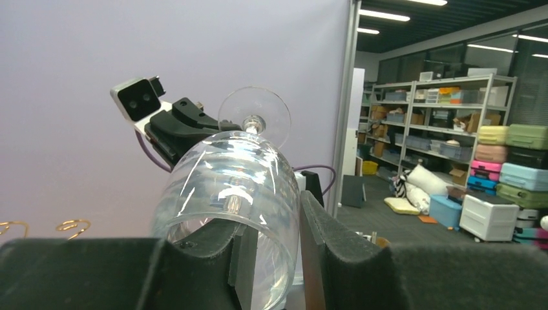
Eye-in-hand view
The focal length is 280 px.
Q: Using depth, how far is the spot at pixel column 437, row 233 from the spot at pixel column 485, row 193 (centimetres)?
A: 83.6 centimetres.
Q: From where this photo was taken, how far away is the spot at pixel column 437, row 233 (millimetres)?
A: 3493 millimetres.
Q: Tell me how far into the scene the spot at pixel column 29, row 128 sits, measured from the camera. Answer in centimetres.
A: 73.0 centimetres.
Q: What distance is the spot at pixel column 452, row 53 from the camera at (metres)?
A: 4.599 metres.
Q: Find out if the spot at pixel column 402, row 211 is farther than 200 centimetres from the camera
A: Yes.
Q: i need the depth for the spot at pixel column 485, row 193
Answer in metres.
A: 3.560 metres.
